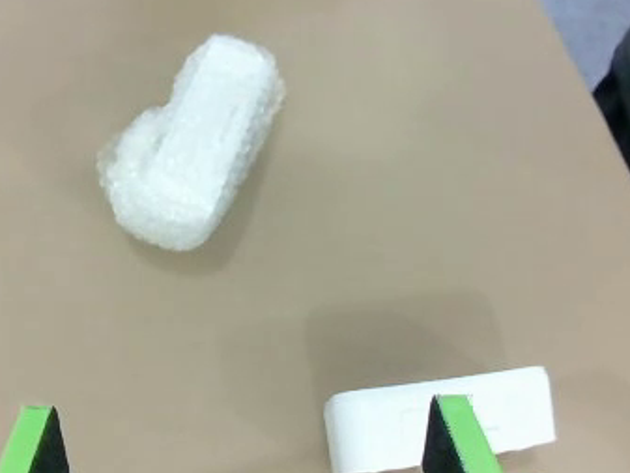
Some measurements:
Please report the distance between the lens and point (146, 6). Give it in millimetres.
approximately 573 millimetres
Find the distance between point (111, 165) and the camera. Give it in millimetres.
approximately 425 millimetres
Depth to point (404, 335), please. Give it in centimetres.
approximately 47.4 centimetres
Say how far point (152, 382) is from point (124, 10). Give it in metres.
approximately 0.331 metres
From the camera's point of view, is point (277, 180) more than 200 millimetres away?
yes
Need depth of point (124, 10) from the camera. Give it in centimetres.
approximately 56.9 centimetres
